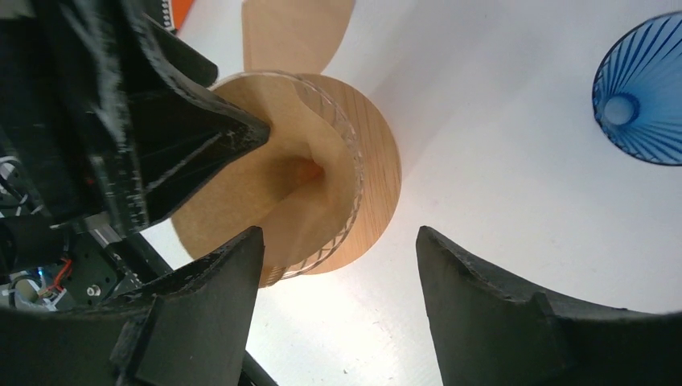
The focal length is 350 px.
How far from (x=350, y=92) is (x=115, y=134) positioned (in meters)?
0.123

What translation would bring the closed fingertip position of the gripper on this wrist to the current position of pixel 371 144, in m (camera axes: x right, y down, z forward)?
(0.017, -0.044, 0.045)

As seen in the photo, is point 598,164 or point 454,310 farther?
point 598,164

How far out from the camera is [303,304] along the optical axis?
1.184 feet

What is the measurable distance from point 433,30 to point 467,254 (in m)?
0.271

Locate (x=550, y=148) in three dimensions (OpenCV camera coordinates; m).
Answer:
(0.180, -0.039, 0.301)

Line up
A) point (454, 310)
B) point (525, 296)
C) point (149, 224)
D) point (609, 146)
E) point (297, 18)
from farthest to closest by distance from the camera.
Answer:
point (297, 18) > point (609, 146) > point (149, 224) > point (454, 310) > point (525, 296)

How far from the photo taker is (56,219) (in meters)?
0.117

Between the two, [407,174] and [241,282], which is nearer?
[241,282]

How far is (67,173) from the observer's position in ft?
0.364

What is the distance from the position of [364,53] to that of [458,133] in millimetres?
117

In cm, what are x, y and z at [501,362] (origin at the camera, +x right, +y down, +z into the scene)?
(3.3, 3.5, 7.1)

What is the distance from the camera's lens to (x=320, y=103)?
0.143 metres

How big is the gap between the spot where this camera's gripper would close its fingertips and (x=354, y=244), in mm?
53

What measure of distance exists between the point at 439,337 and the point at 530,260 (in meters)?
0.237

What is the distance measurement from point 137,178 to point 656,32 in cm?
30.1

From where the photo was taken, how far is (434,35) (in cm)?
31.7

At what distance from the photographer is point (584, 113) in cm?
29.3

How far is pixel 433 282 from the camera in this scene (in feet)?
0.399

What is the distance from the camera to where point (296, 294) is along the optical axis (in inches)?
14.26

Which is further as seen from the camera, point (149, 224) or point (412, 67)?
point (412, 67)

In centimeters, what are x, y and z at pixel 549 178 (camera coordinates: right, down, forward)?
(18.0, -1.3, 30.2)

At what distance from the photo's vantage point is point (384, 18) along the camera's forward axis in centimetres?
32.6

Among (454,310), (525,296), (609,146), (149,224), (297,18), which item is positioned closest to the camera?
(525,296)

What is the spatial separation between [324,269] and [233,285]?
0.102m

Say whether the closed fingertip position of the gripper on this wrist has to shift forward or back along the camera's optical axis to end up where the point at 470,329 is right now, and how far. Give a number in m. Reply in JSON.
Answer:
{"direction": "back", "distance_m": 0.061}

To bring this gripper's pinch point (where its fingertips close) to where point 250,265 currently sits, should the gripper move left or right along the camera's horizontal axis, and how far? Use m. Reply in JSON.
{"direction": "left", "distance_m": 0.033}
